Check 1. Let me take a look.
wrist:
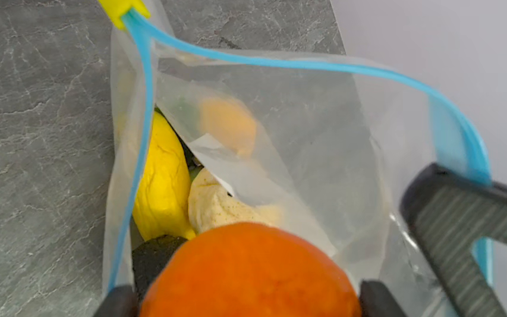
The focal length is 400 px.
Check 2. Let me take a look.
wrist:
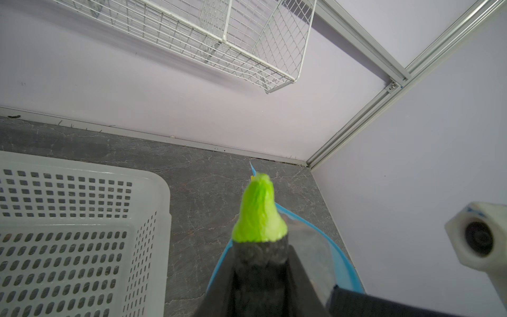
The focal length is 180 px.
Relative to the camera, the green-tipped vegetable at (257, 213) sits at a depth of 66 mm.
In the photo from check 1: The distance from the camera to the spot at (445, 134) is 103 mm.
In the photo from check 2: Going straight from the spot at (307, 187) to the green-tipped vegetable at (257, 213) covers 597 mm.
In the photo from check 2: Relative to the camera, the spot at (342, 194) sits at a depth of 635 mm.
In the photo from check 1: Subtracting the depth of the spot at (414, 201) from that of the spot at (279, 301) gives -23 mm.
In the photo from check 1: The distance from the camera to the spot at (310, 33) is 542 mm.
